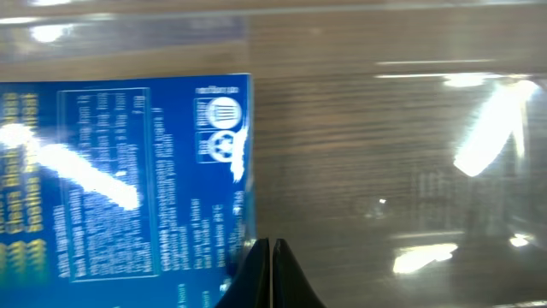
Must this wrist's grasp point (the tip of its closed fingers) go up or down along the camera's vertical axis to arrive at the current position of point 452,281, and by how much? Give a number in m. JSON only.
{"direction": "down", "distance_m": 0.028}

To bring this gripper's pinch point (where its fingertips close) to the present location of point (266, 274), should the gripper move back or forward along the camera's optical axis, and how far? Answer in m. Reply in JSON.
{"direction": "back", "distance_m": 0.024}

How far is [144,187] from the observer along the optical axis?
8.4cm

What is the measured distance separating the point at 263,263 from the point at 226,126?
41mm

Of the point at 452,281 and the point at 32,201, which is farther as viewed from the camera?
the point at 452,281

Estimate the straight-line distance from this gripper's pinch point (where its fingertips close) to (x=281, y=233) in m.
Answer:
0.032

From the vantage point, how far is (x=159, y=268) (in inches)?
3.36

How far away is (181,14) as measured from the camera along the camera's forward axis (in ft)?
0.370

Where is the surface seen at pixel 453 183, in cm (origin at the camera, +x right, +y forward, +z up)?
(8.3, 12.8, -1.3)

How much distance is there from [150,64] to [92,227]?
6.7 centimetres

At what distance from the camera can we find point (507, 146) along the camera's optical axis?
0.127 meters

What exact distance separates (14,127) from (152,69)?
0.051 metres

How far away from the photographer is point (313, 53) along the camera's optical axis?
11.7 cm

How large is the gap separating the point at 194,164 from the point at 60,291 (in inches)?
2.22

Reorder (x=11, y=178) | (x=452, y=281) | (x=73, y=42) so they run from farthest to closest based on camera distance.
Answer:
(x=452, y=281), (x=73, y=42), (x=11, y=178)

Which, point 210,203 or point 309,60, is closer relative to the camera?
point 210,203

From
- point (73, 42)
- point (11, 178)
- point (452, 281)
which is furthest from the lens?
point (452, 281)

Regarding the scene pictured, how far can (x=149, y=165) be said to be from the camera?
3.28 inches

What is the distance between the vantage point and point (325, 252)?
5.10 inches

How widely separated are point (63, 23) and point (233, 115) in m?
0.088

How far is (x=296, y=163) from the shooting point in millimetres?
123

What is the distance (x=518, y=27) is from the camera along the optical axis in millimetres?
120

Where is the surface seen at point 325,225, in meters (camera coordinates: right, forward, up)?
(0.023, 0.128, -0.032)

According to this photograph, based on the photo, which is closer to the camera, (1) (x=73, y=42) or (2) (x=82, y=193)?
(2) (x=82, y=193)

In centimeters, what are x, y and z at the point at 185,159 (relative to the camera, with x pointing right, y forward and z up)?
(-2.7, 8.4, -0.1)

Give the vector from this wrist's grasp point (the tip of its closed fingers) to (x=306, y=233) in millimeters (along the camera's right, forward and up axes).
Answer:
(15, 32, -2)

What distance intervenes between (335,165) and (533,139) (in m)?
0.094
